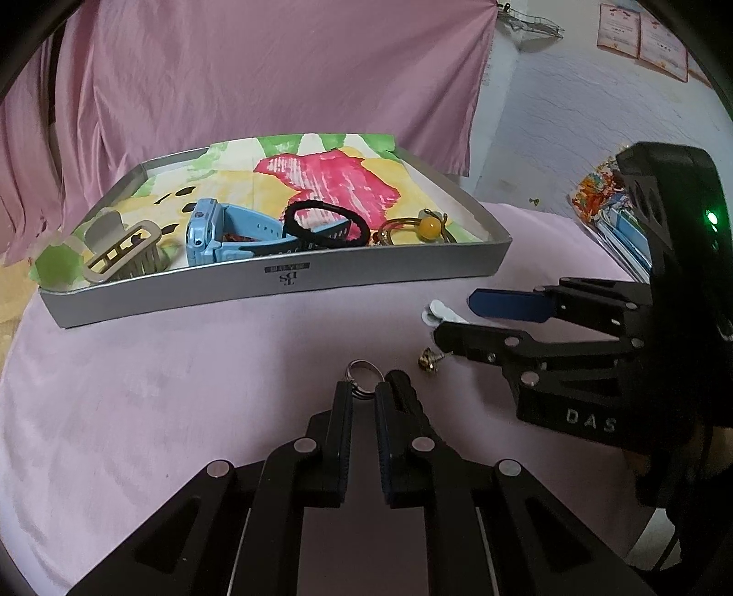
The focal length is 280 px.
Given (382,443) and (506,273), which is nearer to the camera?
(382,443)

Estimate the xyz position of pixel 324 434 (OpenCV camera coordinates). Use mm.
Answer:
(-12, 37, 85)

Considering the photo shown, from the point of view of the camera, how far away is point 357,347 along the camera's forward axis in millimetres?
145

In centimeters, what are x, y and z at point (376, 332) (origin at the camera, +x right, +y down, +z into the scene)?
(0.8, 0.7, 15.3)

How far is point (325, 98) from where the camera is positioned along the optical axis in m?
0.69

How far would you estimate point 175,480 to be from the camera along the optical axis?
8.4 cm

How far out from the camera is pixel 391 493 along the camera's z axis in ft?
0.21

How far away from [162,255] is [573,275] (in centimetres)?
37.9

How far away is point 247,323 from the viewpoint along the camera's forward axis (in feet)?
0.47

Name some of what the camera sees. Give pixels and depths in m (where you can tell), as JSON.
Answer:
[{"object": "silver ring", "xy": [365, 369]}, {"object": "pink cloth", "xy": [183, 367], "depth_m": 0.118}]

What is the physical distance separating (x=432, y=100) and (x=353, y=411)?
107.4 cm

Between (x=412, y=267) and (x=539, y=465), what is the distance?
5.43 inches

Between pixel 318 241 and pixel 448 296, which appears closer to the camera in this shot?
pixel 318 241

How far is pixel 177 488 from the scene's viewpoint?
82mm

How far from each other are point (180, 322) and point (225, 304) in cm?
2.9

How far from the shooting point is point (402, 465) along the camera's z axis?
0.07 metres

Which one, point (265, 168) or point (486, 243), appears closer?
point (486, 243)

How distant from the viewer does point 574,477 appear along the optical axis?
0.11 metres
